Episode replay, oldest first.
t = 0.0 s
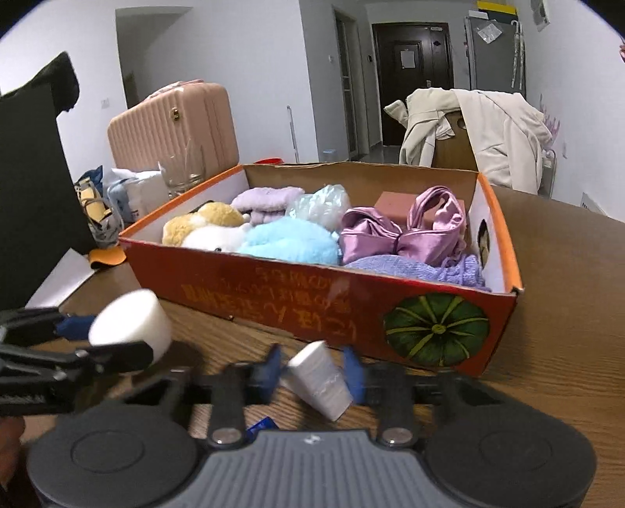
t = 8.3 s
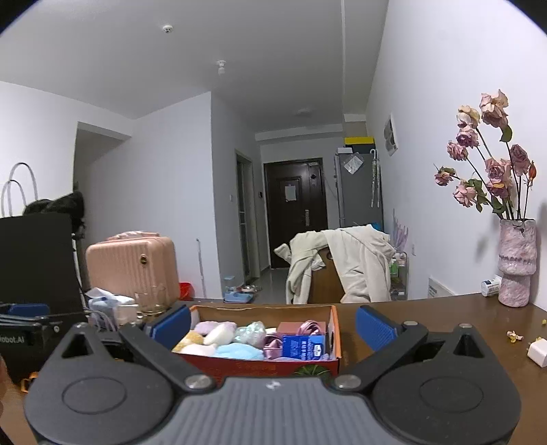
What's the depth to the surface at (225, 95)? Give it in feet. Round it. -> 10 ft
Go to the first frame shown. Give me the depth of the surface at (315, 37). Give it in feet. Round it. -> 7 ft
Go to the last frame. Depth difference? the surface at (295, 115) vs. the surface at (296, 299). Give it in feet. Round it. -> 9 ft
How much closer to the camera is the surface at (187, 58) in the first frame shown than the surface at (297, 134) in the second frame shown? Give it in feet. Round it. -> 7 ft
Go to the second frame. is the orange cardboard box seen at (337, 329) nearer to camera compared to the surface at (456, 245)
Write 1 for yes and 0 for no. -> 1
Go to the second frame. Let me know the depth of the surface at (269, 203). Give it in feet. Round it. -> 17 ft
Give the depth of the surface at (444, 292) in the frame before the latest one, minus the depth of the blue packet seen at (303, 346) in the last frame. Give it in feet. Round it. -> -1 ft
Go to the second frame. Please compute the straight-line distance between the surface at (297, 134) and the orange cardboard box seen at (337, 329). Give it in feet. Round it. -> 15 ft
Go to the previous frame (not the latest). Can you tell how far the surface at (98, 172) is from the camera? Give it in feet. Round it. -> 6 ft
